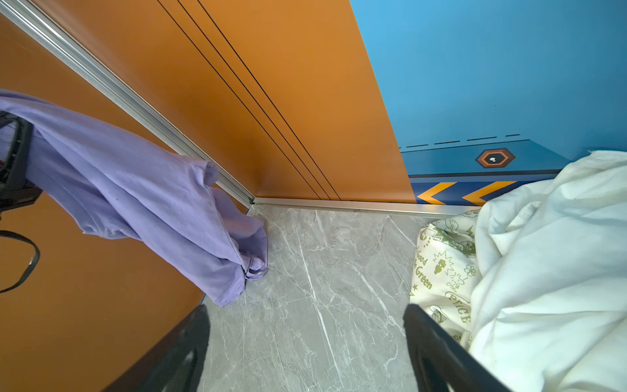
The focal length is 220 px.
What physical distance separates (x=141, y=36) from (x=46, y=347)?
65.5cm

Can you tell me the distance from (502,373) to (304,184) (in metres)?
0.511

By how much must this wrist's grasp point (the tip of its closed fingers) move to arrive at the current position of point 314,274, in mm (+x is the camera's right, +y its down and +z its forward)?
(22, 141, 435)

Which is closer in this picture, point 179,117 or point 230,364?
point 230,364

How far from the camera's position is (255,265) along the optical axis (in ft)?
1.884

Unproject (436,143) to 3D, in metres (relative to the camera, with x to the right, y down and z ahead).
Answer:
(0.216, -0.073, 0.365)

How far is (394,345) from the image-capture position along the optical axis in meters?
0.375

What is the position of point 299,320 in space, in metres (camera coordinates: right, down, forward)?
(-0.015, 0.272, 0.488)

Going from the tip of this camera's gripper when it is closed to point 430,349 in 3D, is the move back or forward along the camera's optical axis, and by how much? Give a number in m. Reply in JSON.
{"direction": "back", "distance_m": 0.019}

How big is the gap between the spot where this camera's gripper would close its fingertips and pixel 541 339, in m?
0.276

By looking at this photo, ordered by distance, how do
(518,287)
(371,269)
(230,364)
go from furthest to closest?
(230,364) → (371,269) → (518,287)

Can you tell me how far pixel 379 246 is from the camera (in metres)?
0.483

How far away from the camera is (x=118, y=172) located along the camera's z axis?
284 millimetres

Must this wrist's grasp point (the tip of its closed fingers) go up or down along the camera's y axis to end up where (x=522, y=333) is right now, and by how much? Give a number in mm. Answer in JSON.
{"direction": "down", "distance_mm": 87}

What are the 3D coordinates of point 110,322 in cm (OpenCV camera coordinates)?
(-50.5, 32.1, 56.8)

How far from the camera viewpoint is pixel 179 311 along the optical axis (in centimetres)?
69.5

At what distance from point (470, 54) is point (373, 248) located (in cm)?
35.8

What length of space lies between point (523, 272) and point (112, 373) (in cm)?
88.8

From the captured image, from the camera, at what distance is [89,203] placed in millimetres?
305

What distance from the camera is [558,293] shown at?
222 mm

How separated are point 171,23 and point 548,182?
25.11 inches

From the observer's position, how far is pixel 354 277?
475mm

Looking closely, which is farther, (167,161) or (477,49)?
(167,161)

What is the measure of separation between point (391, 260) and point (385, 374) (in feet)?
0.590

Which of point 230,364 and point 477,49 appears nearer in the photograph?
point 477,49

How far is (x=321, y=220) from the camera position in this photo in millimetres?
612

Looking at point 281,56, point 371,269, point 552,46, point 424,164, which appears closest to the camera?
point 552,46
